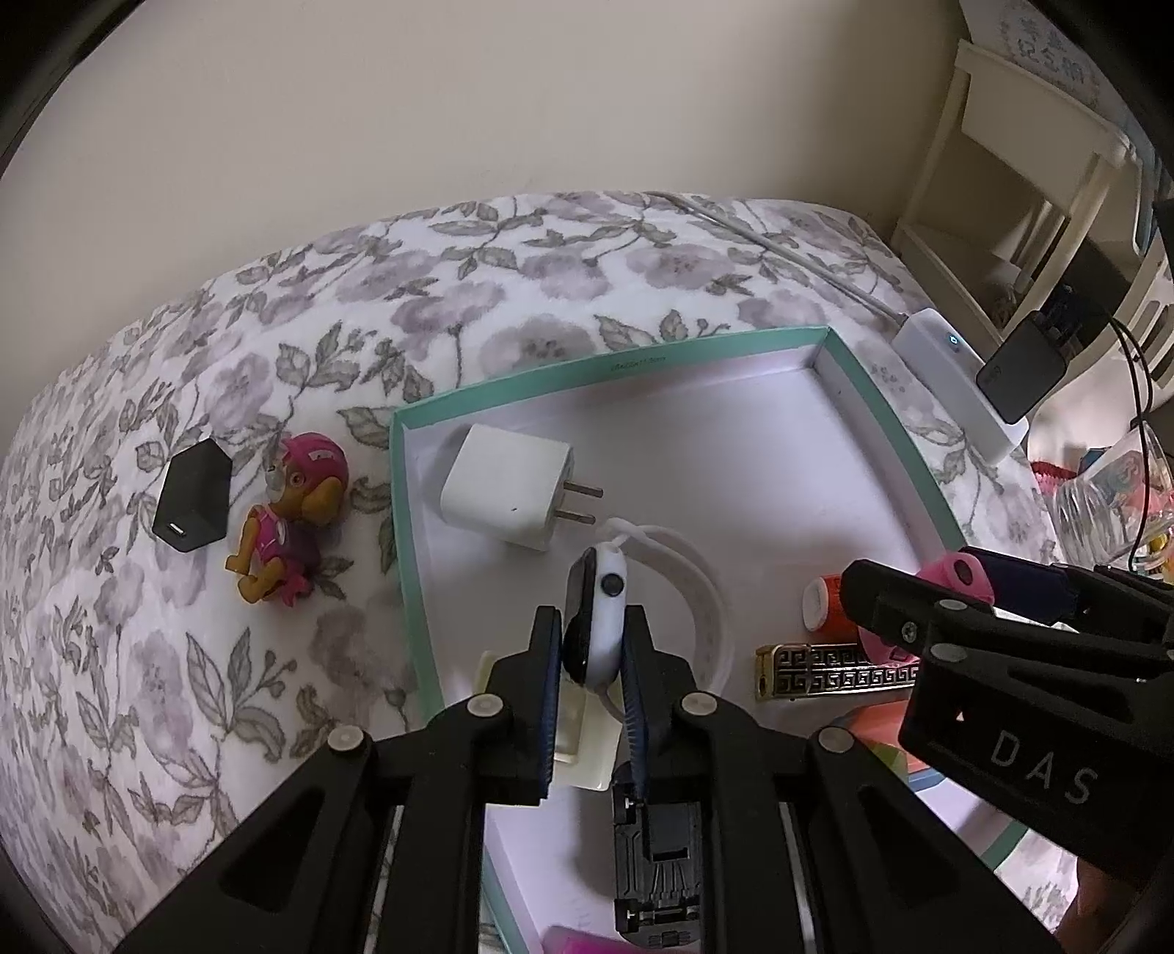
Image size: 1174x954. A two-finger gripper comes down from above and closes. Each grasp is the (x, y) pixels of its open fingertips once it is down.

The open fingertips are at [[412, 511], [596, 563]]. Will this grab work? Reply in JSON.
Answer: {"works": false, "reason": "blocked"}

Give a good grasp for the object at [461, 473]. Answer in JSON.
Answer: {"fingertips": [[487, 595], [558, 423]]}

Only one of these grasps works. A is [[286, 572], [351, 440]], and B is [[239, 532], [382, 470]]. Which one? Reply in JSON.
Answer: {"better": "B", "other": "slips"}

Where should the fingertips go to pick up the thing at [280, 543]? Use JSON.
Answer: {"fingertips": [[251, 489], [367, 547]]}

